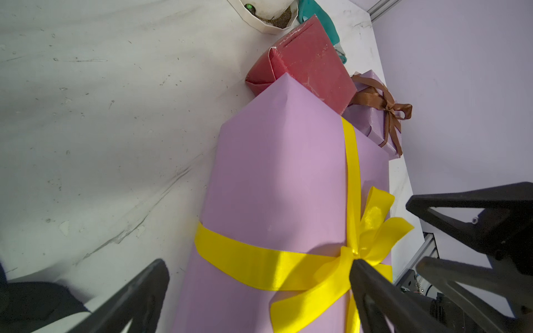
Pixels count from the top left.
If I'm the end effector, what's the offset to the brown bow near column 386, row 105 from my fingertips?
240 millimetres to the right / 21 millimetres up / 307 millimetres forward
How far sideways must you move the gripper to be aligned with the small lilac box near column 366, row 124?
186 millimetres to the right
Going 600 millimetres along the direction the fingers point: short of the small lilac box near column 366, row 124 still?
No
